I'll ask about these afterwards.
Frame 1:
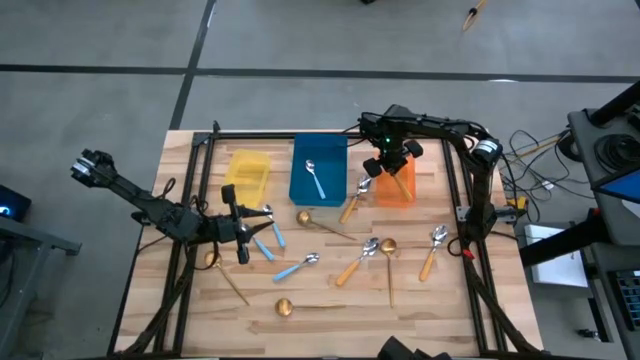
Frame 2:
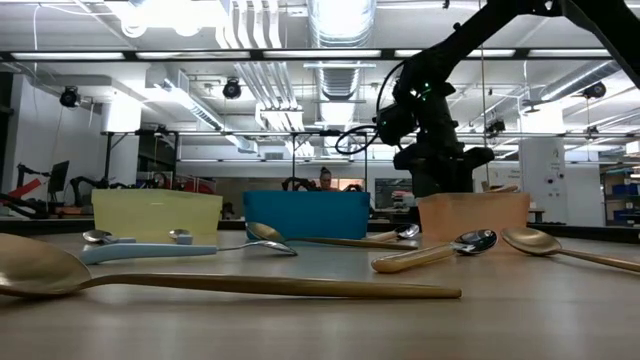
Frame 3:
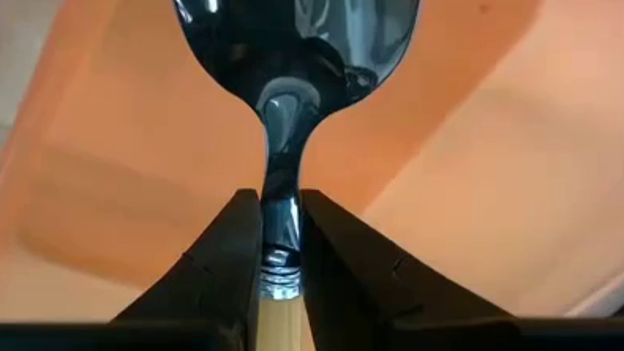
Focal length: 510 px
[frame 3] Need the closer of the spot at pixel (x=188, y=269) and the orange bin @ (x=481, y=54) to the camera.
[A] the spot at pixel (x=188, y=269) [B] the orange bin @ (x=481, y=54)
[A] the spot at pixel (x=188, y=269)
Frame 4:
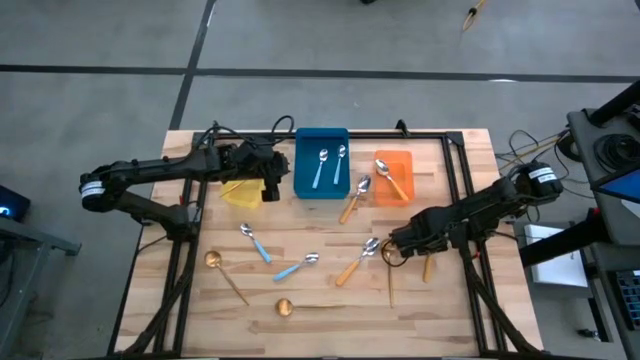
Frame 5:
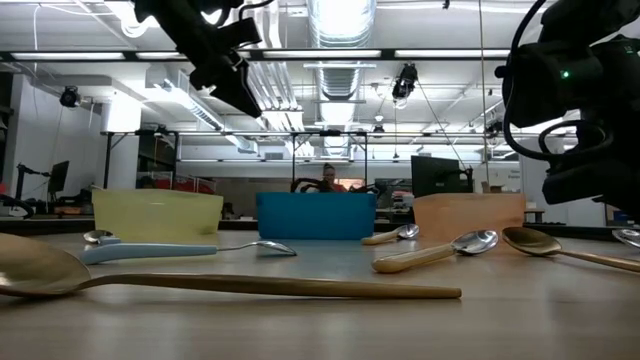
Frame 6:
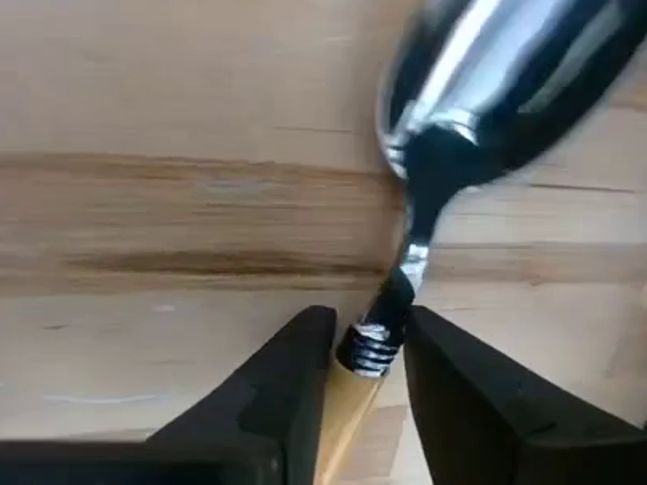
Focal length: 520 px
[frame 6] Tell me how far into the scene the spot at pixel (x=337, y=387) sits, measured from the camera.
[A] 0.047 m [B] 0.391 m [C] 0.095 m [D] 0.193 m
[C] 0.095 m
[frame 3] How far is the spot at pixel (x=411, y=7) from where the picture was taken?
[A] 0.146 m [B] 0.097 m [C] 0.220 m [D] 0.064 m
[B] 0.097 m
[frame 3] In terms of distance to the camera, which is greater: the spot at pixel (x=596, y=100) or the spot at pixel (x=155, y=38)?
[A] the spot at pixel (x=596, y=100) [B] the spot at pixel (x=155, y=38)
[A] the spot at pixel (x=596, y=100)
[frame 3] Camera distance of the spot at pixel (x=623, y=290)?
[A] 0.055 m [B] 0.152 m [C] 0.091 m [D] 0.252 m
[D] 0.252 m
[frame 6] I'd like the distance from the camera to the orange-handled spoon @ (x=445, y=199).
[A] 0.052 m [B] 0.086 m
[B] 0.086 m
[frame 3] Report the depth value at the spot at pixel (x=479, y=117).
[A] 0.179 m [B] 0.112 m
[A] 0.179 m
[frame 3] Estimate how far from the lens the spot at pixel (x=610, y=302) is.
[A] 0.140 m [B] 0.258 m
[B] 0.258 m
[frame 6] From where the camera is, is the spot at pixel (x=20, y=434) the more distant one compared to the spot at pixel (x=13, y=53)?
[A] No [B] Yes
[B] Yes
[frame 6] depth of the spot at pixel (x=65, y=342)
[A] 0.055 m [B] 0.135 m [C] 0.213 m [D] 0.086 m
[D] 0.086 m
